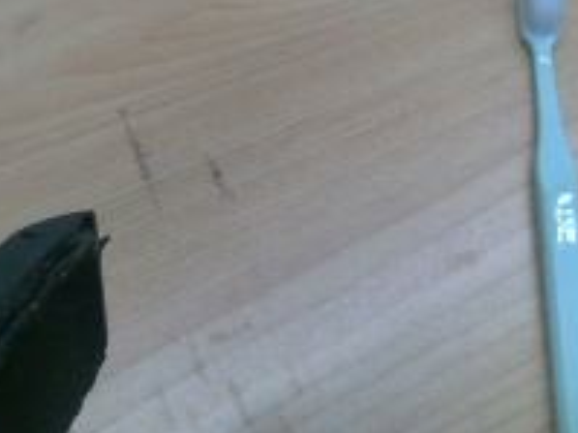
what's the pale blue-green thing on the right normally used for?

brushing teeth

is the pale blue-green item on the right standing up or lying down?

It's lying down on the wooden surface.

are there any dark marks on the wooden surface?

Yes, there are a few dark scuff marks on the wood.

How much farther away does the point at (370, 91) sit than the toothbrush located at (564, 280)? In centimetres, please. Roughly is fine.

Approximately 4 cm

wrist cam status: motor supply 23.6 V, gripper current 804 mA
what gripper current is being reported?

804 mA

